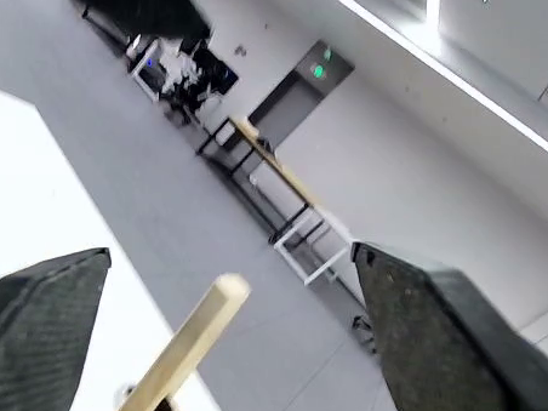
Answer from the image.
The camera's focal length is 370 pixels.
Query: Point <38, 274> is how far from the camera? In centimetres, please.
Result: About 6.7 centimetres
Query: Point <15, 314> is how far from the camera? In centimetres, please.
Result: About 5.8 centimetres
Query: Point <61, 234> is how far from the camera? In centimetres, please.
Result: About 51.5 centimetres
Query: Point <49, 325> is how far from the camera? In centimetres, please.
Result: About 6.7 centimetres
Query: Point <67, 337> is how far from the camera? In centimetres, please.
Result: About 7.3 centimetres
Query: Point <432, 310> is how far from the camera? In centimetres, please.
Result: About 6.8 centimetres
